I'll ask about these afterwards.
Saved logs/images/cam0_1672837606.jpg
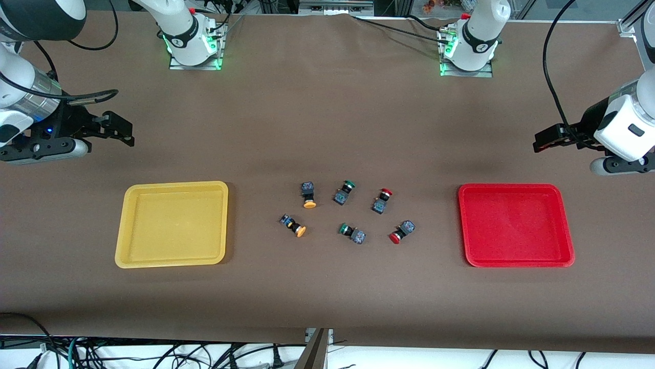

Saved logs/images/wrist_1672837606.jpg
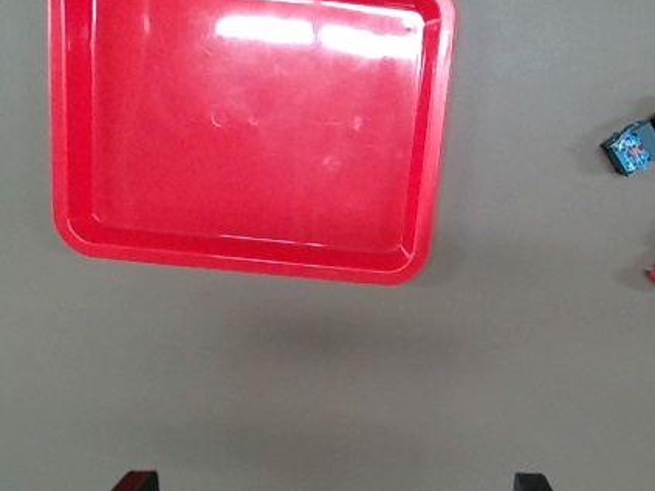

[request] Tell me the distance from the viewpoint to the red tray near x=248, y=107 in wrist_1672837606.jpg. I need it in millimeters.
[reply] 541 millimetres from the camera.
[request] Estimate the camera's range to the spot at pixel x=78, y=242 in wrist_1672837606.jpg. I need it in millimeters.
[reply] The depth is 547 millimetres.
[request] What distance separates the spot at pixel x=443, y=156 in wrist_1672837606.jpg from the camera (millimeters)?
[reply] It's about 538 millimetres away.
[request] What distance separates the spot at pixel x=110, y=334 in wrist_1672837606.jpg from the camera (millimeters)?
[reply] Depth: 593 millimetres.
